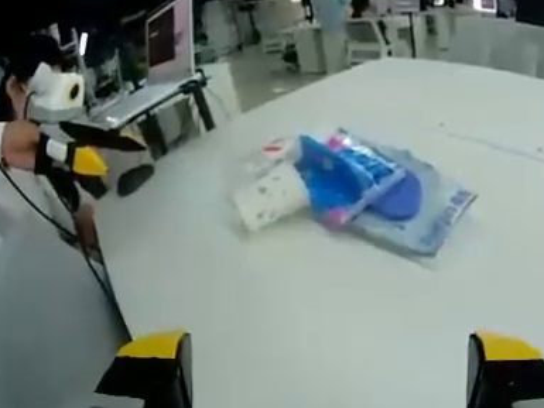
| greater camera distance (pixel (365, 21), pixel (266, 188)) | pixel (365, 21) |
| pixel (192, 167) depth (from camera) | 0.615 meters |
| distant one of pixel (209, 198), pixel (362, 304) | pixel (209, 198) |
